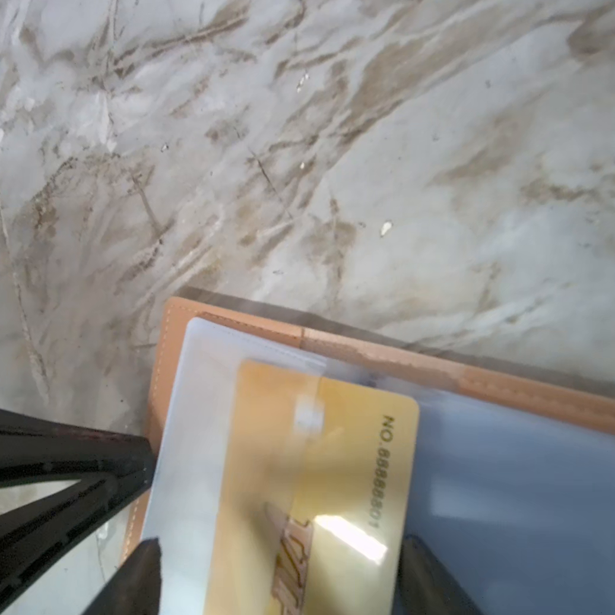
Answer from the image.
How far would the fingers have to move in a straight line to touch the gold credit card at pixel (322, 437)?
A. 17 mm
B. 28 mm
B
